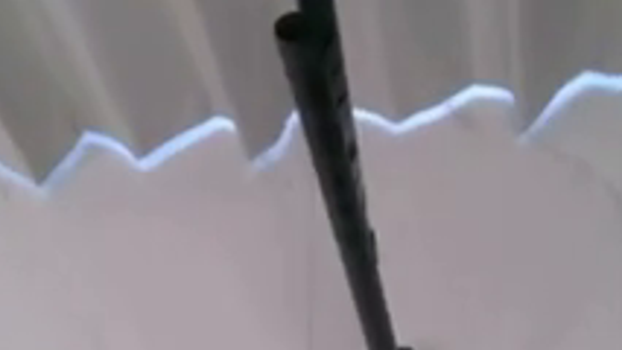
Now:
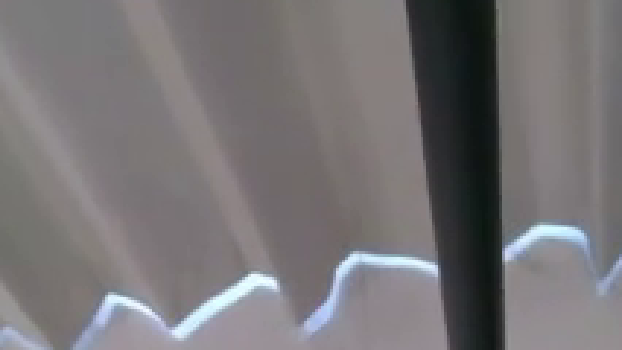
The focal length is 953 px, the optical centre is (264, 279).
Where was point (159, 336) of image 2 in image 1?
[127, 168]
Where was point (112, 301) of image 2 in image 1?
[87, 139]
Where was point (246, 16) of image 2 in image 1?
out of view
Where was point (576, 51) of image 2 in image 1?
out of view
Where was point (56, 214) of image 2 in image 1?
[39, 46]
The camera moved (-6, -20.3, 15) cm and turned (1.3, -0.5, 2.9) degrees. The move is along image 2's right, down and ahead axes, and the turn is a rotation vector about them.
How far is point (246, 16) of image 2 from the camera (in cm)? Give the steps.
In image 1: out of view, so can't triangulate
Depth by eye ≈ 97.4 cm
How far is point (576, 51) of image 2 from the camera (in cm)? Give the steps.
In image 1: out of view, so can't triangulate
Depth by eye ≈ 100.8 cm
